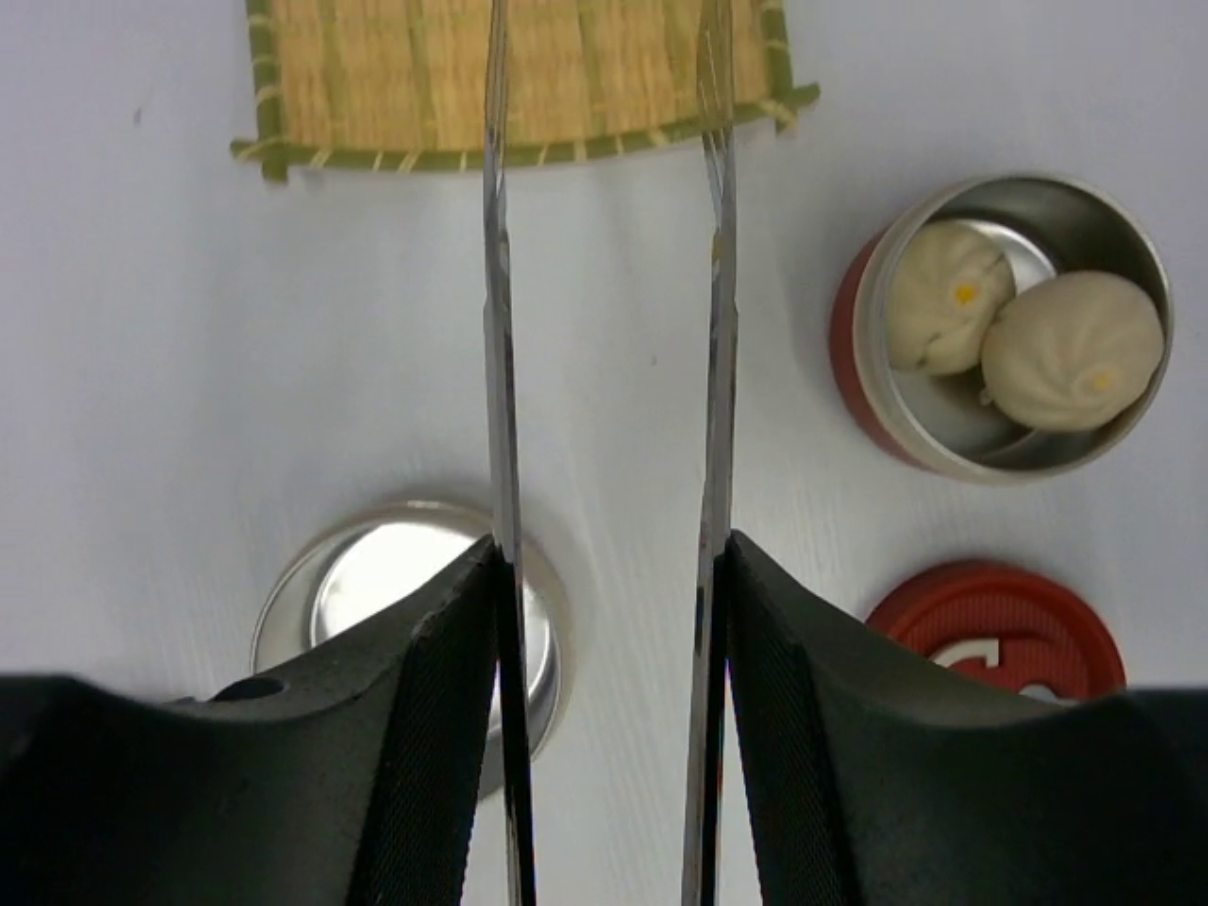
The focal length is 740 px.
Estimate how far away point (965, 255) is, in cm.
27.4
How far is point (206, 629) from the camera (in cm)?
30.8
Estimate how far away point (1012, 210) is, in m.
0.288
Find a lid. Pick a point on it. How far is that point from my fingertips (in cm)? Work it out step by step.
Where the fingertips would meet: at (606, 548), depth ≈ 14.9 cm
Lid: at (991, 621), depth ≈ 31.3 cm
Ahead = object depth − fingertip depth = 31.3 − 14.9 = 16.4 cm
Right of the fingertips ≈ 16.2 cm
Down from the fingertips ≈ 5.2 cm
Distance = √(ahead² + right² + down²) = √(16.4² + 16.2² + 5.2²) = 23.6 cm
